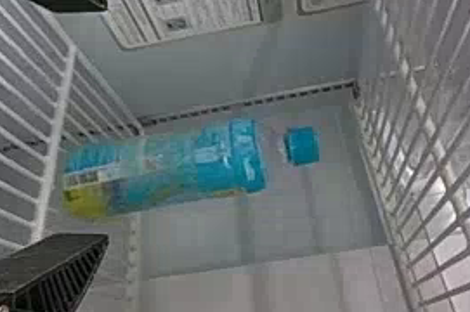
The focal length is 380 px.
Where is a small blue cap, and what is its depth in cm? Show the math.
Pixel: (304, 146)
Endpoints: (301, 127), (301, 163)
Size in pixels = 163 − 127 = 36 px
True size ≈ 2.8 cm
Distance = focal length × true size / size in pixels = 380 × 2.8 / 36 = 29.6 cm
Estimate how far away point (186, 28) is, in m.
0.364
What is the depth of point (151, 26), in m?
0.358
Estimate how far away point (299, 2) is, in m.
0.351
